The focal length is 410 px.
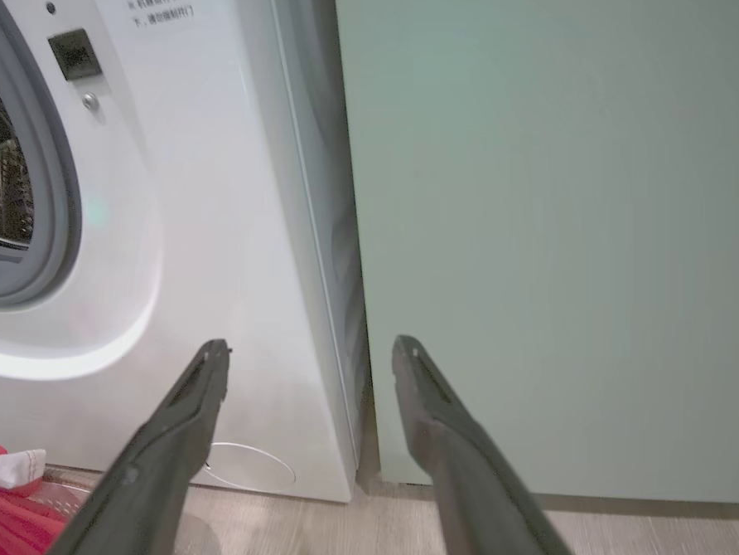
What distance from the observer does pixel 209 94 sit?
183 millimetres

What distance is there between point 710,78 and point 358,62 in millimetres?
144

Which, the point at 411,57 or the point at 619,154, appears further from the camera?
the point at 619,154

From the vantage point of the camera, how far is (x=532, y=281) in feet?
0.819

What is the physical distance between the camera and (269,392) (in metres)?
0.329

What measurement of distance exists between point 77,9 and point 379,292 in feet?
0.728

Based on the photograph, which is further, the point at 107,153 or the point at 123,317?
the point at 123,317

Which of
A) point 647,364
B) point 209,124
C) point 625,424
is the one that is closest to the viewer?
point 209,124

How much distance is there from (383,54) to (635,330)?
0.221 metres

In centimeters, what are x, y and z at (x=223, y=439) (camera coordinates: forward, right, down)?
(38.9, -14.7, 16.5)

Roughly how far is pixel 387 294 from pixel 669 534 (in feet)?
1.456

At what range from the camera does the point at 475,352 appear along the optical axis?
28.9 cm

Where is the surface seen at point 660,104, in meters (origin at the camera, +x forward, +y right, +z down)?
(0.188, 0.123, -0.074)

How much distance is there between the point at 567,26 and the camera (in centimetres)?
17.1

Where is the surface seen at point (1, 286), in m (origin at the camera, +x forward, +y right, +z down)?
(0.306, -0.322, 0.008)

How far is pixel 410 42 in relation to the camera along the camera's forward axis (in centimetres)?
17.5

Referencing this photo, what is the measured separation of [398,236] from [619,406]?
216 millimetres

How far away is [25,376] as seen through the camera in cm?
35.7

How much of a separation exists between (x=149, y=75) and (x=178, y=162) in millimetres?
44

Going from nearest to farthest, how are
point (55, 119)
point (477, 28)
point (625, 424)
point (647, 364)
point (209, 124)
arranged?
point (477, 28)
point (209, 124)
point (55, 119)
point (647, 364)
point (625, 424)

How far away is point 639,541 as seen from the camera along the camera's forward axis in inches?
17.72

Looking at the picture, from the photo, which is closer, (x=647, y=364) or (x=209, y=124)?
(x=209, y=124)

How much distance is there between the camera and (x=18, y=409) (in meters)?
0.402
